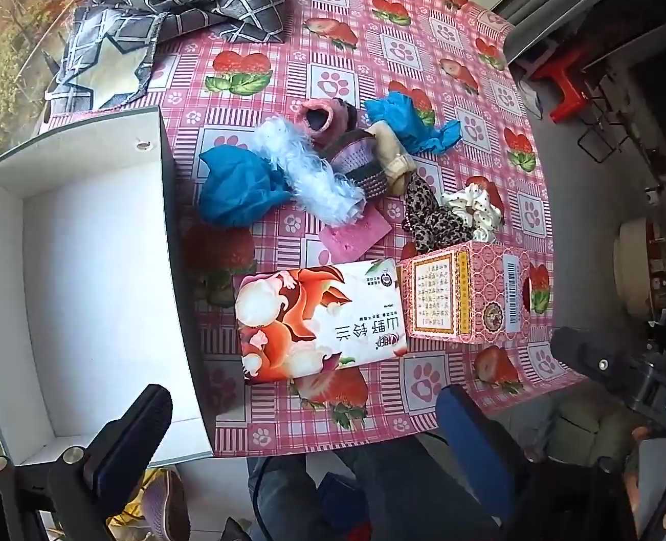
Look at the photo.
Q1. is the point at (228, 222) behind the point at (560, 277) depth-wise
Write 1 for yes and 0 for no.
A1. 0

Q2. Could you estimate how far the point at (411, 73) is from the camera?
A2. 16.3 inches

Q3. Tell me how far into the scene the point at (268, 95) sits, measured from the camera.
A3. 13.1 inches

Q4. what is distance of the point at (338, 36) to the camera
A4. 15.1 inches

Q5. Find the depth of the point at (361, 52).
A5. 15.3 inches

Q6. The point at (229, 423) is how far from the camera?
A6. 10.7 inches

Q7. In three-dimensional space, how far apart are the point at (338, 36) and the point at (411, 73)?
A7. 4.9 inches

